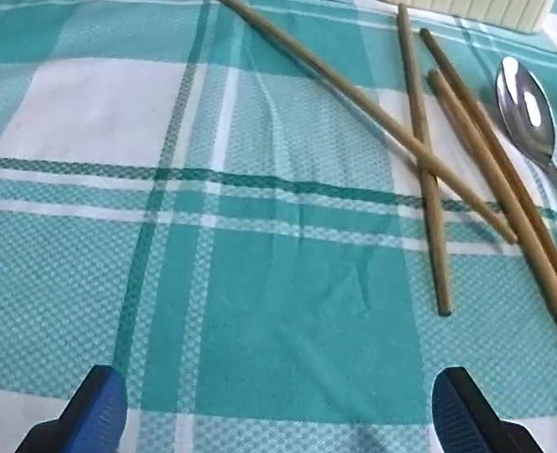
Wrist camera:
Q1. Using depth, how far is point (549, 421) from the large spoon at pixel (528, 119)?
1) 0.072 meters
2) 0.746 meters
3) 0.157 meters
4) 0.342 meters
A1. 3

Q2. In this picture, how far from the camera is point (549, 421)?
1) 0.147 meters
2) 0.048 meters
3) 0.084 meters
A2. 1

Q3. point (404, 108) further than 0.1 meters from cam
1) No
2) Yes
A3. 2

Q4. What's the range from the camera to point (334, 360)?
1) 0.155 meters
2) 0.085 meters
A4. 1

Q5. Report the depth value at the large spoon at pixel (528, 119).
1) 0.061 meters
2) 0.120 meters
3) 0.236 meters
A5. 3

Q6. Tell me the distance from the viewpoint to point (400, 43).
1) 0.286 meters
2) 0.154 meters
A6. 1

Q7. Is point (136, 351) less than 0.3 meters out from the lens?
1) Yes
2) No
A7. 1

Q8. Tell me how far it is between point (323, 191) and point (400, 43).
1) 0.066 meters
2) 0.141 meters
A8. 2

